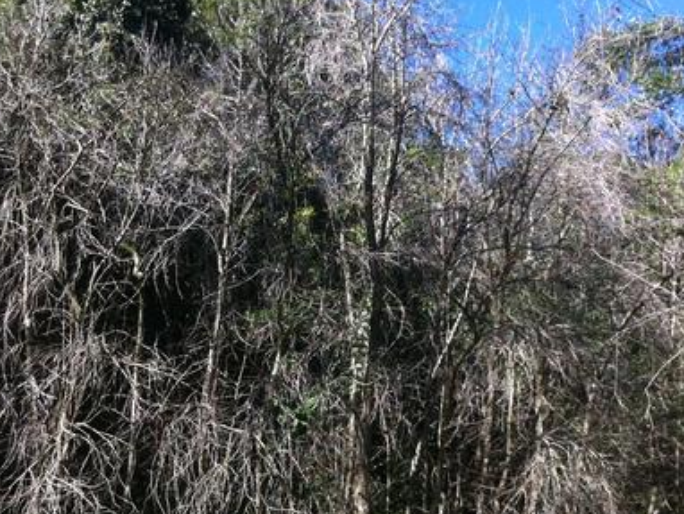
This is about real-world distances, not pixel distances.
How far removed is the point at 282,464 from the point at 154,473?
1.17 meters

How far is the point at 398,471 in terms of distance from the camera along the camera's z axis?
961cm

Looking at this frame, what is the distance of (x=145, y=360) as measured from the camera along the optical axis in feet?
31.8

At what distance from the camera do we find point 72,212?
9680mm

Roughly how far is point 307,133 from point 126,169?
1.68m

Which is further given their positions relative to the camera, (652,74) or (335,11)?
(652,74)

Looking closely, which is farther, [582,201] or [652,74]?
[652,74]

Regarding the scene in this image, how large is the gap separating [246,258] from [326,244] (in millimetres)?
835

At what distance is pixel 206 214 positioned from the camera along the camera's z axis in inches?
382

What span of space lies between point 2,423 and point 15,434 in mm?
546

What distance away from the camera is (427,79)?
364 inches

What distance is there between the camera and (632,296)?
10382 millimetres

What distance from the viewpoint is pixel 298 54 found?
9.44 meters

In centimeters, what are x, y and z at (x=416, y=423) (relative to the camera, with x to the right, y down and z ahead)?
(69, 155, 947)

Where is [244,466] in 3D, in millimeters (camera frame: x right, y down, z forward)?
(-819, 1759, 8575)

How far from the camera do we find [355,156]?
941 cm

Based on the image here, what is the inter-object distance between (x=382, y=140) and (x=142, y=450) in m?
3.60

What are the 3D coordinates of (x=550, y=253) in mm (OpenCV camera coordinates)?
(1992, -34, 9755)

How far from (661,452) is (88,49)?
7.16m

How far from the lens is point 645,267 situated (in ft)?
35.5
